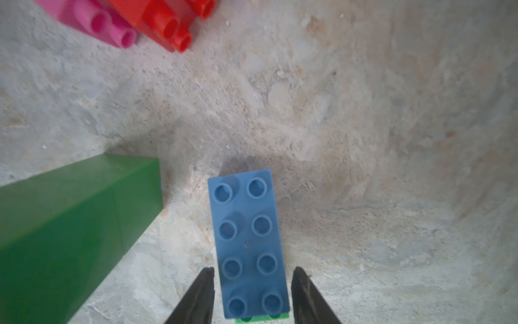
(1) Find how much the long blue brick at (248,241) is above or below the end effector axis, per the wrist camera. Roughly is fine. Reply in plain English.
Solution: Around 2 cm up, I think.
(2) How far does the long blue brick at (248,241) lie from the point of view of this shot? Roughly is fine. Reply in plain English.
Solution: Around 8 cm.
